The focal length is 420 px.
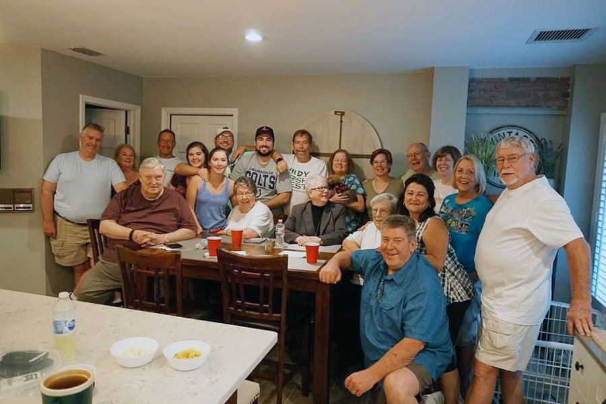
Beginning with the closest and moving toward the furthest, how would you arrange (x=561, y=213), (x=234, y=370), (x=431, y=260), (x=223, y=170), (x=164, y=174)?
1. (x=234, y=370)
2. (x=561, y=213)
3. (x=431, y=260)
4. (x=164, y=174)
5. (x=223, y=170)

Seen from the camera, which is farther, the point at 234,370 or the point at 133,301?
the point at 133,301

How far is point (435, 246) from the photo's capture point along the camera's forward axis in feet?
7.25

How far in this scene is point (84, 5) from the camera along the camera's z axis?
2711 millimetres

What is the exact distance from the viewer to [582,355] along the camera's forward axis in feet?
5.35

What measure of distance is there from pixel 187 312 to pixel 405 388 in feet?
4.62

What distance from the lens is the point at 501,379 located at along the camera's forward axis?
215 cm

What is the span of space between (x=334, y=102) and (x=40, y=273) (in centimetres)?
346

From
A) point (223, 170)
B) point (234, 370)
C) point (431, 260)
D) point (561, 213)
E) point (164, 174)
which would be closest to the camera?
point (234, 370)

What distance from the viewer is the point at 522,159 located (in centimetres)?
201

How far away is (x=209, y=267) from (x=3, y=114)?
280 centimetres

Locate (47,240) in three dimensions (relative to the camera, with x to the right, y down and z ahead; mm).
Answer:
(-2471, 374, 4051)

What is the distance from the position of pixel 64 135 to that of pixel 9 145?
0.47 meters

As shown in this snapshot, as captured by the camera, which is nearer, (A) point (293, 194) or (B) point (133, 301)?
(B) point (133, 301)

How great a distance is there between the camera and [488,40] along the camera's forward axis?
3146mm

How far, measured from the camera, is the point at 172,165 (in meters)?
4.43

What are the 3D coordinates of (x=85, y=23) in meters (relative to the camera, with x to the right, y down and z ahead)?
(-1.61, -1.32, 3.11)

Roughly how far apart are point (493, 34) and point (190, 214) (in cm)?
256

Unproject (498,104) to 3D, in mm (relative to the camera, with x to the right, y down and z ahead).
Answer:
(1897, -944, 4062)

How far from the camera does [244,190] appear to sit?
3.24 meters

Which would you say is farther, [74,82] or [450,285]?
[74,82]

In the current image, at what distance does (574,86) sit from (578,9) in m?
1.53

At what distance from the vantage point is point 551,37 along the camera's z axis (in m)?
3.03
